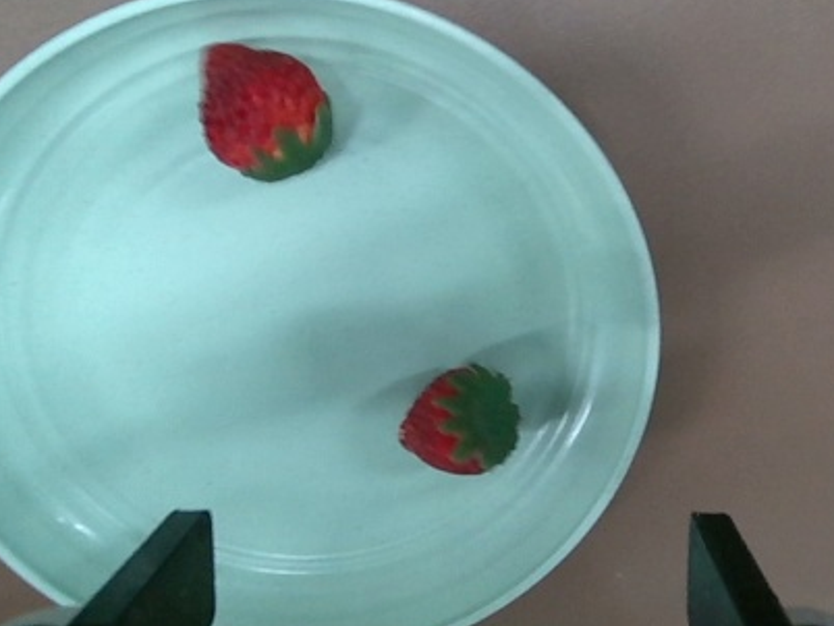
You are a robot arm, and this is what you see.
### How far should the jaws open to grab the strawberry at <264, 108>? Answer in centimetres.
3.2 centimetres

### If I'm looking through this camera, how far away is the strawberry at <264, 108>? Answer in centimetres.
19.6 centimetres

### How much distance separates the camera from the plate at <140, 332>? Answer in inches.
9.0 inches

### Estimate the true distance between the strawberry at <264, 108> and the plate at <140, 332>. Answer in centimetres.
8.1 centimetres

